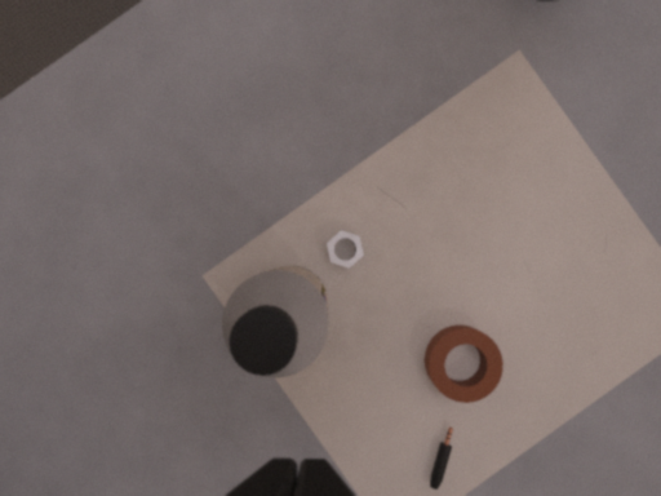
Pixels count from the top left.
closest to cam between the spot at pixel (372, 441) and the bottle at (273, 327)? the bottle at (273, 327)
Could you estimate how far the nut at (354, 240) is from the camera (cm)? approximately 38.6 centimetres
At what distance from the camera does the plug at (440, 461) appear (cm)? approximately 39.0 centimetres
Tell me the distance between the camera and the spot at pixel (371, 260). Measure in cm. approximately 40.0 centimetres
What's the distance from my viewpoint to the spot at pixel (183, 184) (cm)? approximately 39.9 centimetres
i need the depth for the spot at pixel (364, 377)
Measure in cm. approximately 39.9 centimetres
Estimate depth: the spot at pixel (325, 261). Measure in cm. approximately 39.9 centimetres
